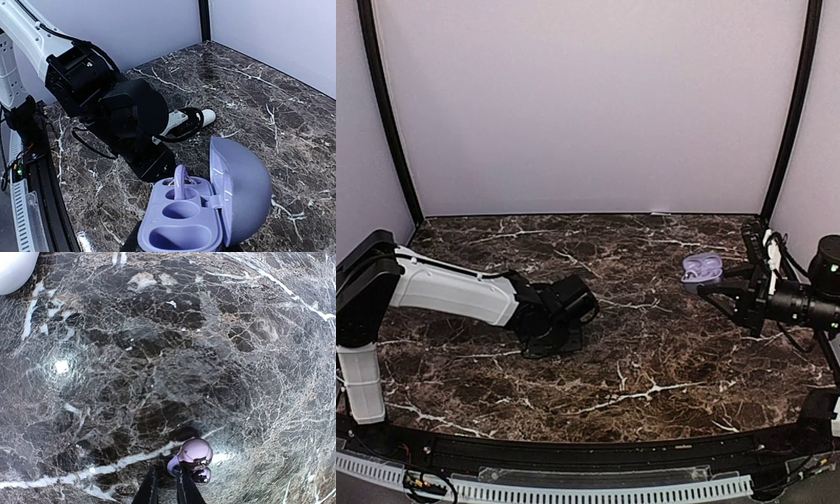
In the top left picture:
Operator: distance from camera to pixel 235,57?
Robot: around 798 millimetres
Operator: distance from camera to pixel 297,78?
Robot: around 662 millimetres
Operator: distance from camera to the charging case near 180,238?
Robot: around 72 millimetres
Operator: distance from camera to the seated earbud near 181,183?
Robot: around 97 millimetres
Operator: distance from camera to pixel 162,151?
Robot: around 363 millimetres
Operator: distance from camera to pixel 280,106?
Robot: around 561 millimetres
